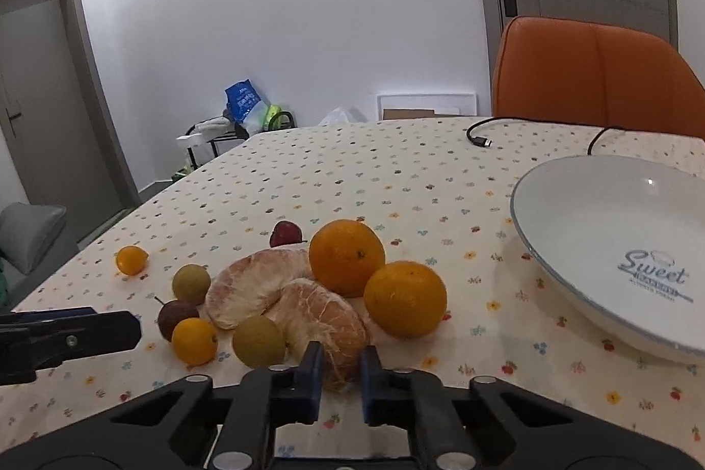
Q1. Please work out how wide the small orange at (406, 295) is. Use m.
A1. 0.039 m

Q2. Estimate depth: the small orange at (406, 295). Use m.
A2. 0.171 m

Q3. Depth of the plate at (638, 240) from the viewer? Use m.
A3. 0.204 m

